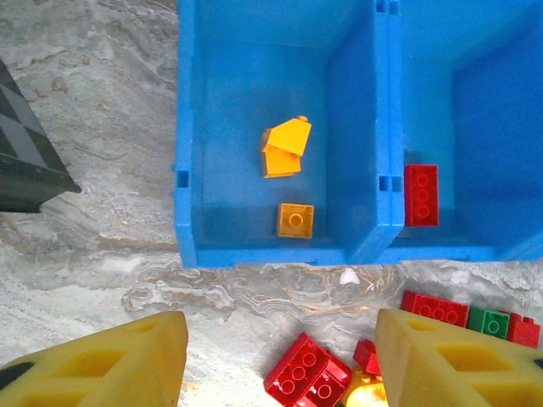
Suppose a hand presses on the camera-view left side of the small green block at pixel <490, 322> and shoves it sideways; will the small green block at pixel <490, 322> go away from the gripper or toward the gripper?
away from the gripper

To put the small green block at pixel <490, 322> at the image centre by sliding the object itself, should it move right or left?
left

